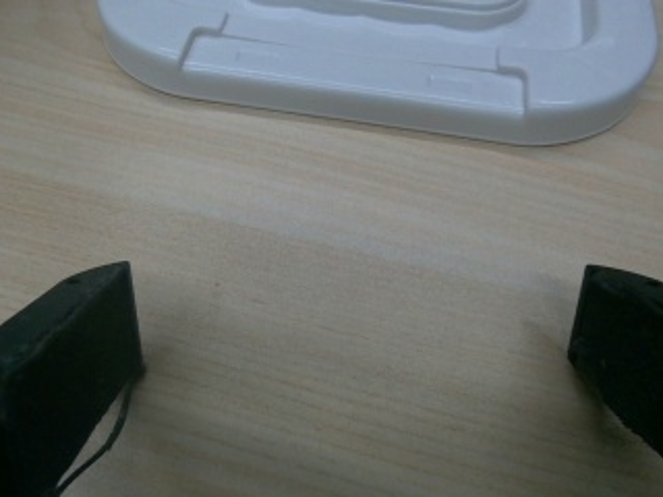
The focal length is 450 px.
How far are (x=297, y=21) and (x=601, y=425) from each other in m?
0.133

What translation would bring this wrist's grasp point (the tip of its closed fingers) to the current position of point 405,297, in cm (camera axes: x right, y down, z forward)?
(1.2, 0.5, -0.8)

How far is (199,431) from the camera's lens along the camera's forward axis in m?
0.089

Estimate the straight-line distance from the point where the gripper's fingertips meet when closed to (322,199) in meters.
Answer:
0.020

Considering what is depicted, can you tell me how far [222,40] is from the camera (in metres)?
0.128

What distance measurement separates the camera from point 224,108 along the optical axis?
0.130 meters

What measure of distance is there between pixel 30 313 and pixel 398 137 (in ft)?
0.320

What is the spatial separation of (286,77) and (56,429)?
0.099m

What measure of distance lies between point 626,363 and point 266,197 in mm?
83

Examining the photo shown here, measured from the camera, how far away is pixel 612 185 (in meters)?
0.121

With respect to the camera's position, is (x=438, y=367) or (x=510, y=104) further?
(x=510, y=104)

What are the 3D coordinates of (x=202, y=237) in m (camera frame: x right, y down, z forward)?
(-0.032, -0.003, 0.110)

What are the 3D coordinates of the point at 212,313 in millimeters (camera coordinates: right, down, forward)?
(-27, 15, 101)

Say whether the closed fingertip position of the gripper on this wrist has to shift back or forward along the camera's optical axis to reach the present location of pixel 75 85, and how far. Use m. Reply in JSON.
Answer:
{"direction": "forward", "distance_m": 0.020}

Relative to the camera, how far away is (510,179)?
12.1cm

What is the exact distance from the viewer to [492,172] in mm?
121

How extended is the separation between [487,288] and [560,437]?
33 mm

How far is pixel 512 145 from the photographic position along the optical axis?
126 millimetres

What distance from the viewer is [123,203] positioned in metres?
0.114

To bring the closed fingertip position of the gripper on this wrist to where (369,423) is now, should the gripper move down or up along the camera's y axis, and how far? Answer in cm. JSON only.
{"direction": "down", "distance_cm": 2.9}

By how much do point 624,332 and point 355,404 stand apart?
5.0cm

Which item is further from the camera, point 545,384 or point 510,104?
point 510,104

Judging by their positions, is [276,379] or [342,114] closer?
[276,379]

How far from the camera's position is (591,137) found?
5.06 inches

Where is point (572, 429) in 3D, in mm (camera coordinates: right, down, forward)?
(49, 37, 92)
